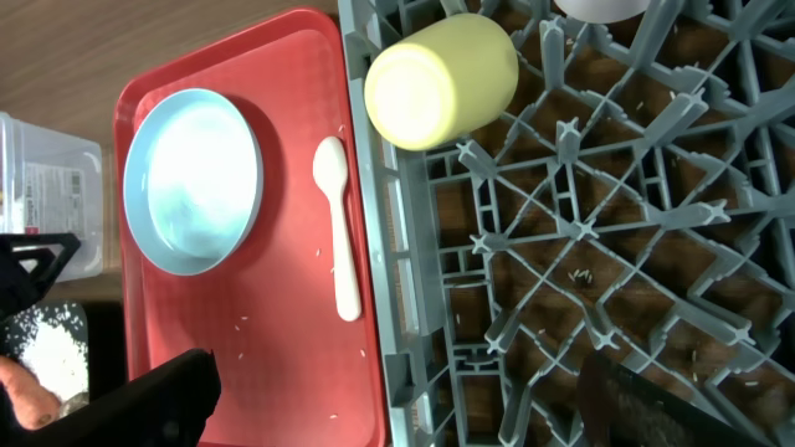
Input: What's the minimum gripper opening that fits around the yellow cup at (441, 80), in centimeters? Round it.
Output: 6 centimeters
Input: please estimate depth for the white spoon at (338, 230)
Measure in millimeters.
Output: 343 millimeters
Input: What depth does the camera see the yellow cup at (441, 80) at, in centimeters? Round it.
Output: 20 centimeters
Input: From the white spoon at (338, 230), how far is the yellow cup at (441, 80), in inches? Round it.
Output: 7 inches
